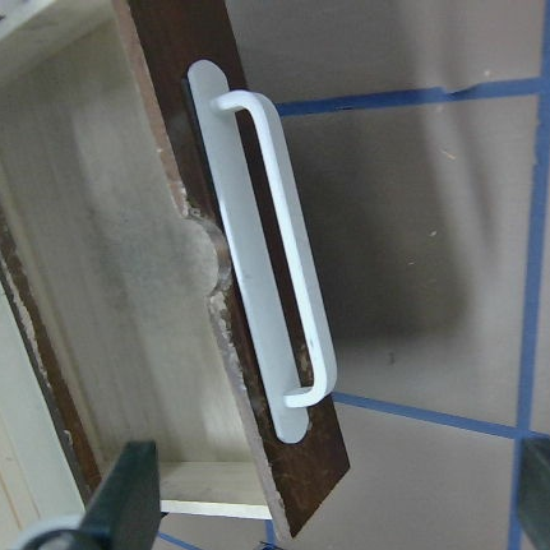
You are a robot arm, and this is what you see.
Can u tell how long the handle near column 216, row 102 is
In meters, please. Maybe 0.158 m.
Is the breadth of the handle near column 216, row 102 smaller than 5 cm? yes
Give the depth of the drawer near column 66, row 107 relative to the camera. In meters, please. Roughly 0.377 m.
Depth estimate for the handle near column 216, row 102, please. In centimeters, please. Its depth is about 28.7 cm.
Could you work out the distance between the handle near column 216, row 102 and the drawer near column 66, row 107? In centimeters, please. About 14.2 cm apart.
